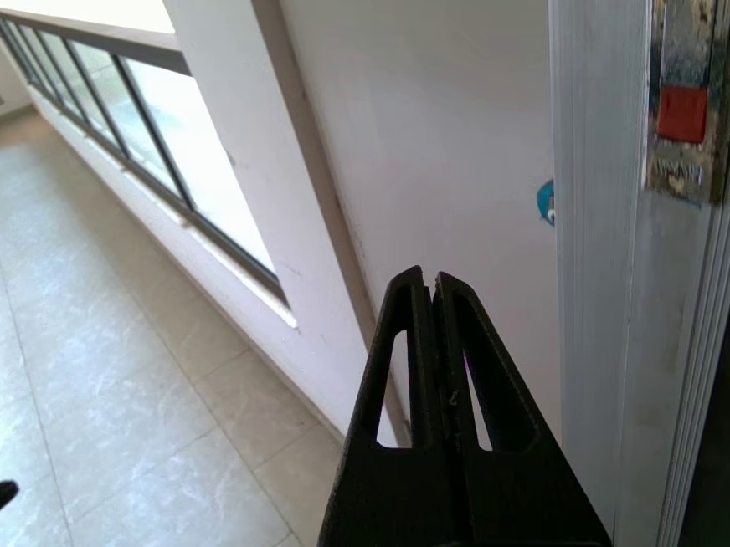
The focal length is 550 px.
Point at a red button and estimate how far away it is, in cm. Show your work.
Position in the image: (684, 112)
Endpoints: (679, 141), (685, 87)
Size in the image = √((685 - 679)² + (141 - 87)²) = 54 px
Real size ≈ 1.5 cm
Depth = focal length · real size / size in the image = 550 · 1.5 / 54 = 15.3 cm
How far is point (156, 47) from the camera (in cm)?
144.3
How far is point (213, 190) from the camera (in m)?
1.86
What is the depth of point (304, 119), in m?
0.87
